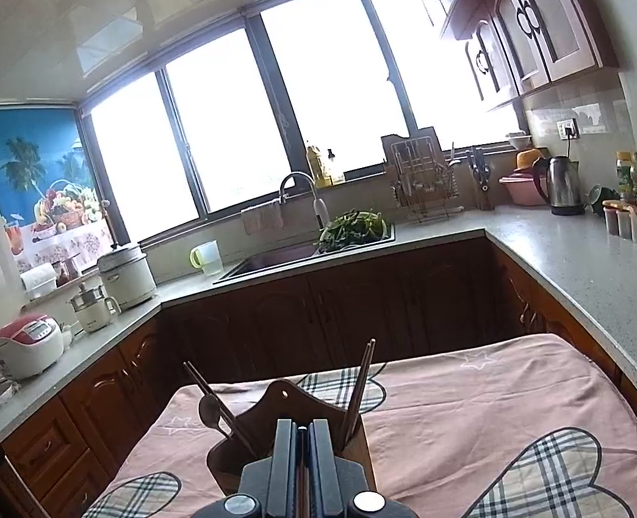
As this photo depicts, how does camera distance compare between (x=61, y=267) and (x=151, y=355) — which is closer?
(x=151, y=355)

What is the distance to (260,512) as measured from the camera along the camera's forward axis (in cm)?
6.7

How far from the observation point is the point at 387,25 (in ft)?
6.137

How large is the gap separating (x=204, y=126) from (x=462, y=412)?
2227 millimetres

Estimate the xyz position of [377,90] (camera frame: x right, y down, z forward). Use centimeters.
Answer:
(33.7, -97.5, 198.1)

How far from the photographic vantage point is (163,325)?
1626 millimetres

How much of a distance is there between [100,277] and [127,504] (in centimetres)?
153.6

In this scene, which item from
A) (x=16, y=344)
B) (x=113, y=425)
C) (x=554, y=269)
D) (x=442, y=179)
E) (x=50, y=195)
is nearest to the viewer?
(x=554, y=269)

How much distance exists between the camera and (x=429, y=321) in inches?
56.78

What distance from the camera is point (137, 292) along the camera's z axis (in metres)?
1.738

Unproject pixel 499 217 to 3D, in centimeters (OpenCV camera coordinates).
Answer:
(73.7, -19.6, 141.8)

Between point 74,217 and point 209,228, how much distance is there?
0.930 m

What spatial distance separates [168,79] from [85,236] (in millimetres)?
1160

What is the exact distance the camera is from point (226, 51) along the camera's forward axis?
2.059m

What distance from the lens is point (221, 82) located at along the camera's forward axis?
2.119m

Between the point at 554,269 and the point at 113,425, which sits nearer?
the point at 554,269

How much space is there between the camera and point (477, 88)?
1658 millimetres

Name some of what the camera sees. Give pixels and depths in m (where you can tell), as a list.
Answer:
- wooden utensil holder (229, 458): 0.338 m
- sink (282, 259)
